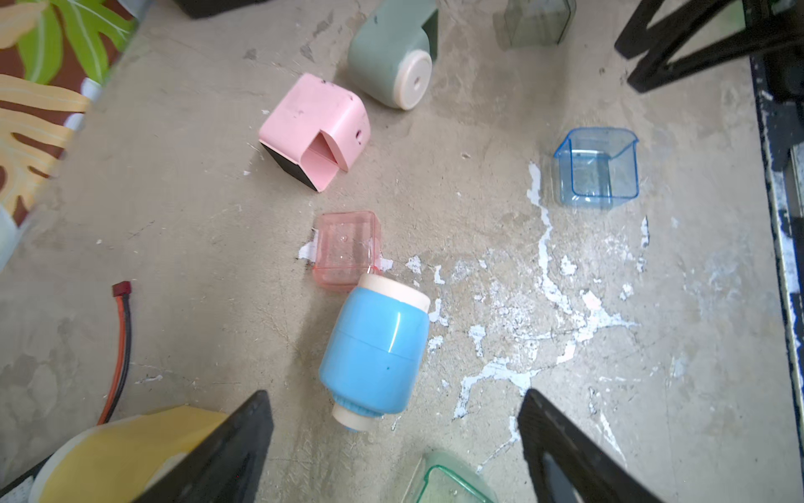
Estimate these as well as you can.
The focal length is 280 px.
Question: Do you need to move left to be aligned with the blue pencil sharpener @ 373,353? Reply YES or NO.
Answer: YES.

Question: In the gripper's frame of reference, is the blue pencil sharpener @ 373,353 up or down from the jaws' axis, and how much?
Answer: Down by 28 mm.

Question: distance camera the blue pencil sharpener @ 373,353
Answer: 152 mm.

